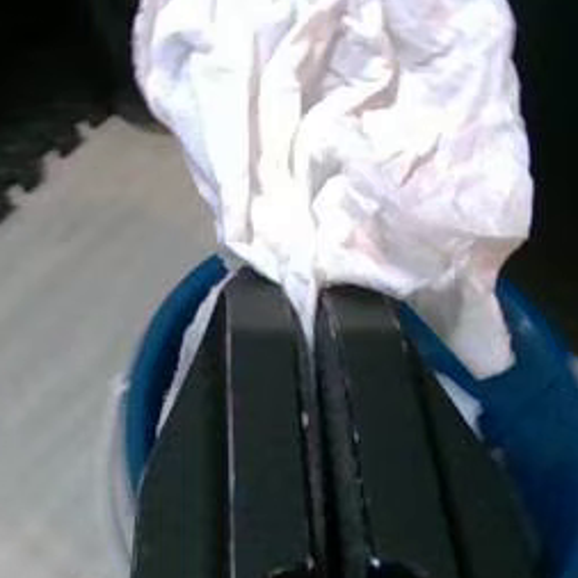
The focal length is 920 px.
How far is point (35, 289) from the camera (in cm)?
93.6
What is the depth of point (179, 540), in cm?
6.7
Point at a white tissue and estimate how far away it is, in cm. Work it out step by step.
Position in the image: (325, 33)
Edge pixels: (134, 38), (526, 144)
Span in pixels = √((526 - 134)² + (144 - 38)²) = 406 px
Physical span ≈ 5.5 cm
Distance = focal length · physical span / span in pixels = 920 · 5.5 / 406 = 12.5 cm
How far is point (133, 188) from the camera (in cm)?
102.1
